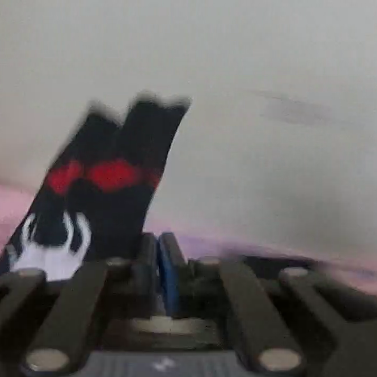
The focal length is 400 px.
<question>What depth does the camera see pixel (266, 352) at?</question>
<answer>63 millimetres.</answer>
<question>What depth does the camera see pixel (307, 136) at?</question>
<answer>395 millimetres.</answer>
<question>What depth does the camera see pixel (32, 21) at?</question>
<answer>330 millimetres.</answer>
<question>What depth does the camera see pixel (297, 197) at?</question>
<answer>452 millimetres.</answer>
